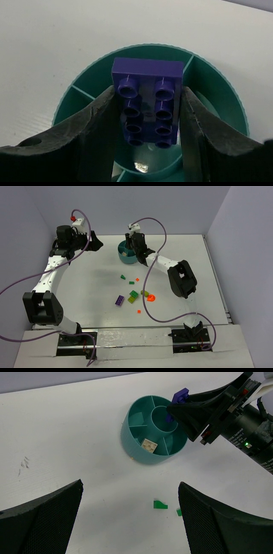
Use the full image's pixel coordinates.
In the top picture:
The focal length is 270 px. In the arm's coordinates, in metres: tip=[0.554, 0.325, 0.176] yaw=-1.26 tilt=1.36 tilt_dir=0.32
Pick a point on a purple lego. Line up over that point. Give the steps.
Purple lego: at (148, 97)
Going straight down, the gripper lands at: (148, 92)
Error right in the picture ≈ 0.003 m
Error up in the picture ≈ -0.010 m
Picture right, in the arm's axes = (cos(yaw), sin(yaw)) = (cos(-1.26), sin(-1.26)) = (0.306, -0.952)
Picture up, in the arm's axes = (-sin(yaw), cos(yaw)) = (0.952, 0.306)
Move = error right * picture right + error up * picture up = 0.003 * (0.306, -0.952) + (-0.010) * (0.952, 0.306) = (-0.009, -0.006) m
Target = tip + move = (0.554, 0.325) + (-0.009, -0.006) = (0.545, 0.319) m
Distance to move = sqrt((-0.009)^2 + (-0.006)^2) = 0.011 m
Already lined up (within 0.02 m)? 0.011 < 0.02, so yes
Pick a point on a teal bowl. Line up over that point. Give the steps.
Teal bowl: at (226, 90)
Going straight down, the gripper lands at: (148, 92)
Error right in the picture ≈ 0.056 m
Error up in the picture ≈ 0.026 m
Picture right, in the arm's axes = (cos(yaw), sin(yaw)) = (cos(-1.26), sin(-1.26)) = (0.306, -0.952)
Picture up, in the arm's axes = (-sin(yaw), cos(yaw)) = (0.952, 0.306)
Move = error right * picture right + error up * picture up = 0.056 * (0.306, -0.952) + 0.026 * (0.952, 0.306) = (0.042, -0.045) m
Target = tip + move = (0.554, 0.325) + (0.042, -0.045) = (0.596, 0.280) m
Distance to move = sqrt(0.042^2 + (-0.045)^2) = 0.062 m
Already lined up (within 0.02 m)? 0.062 >= 0.02, so no
